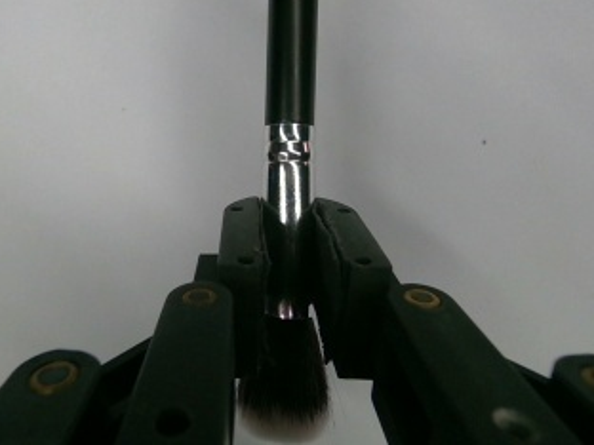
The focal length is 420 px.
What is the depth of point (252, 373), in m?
0.077
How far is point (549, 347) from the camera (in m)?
0.150
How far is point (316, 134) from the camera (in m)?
0.148
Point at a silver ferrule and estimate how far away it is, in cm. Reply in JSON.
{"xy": [288, 135], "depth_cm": 8.2}
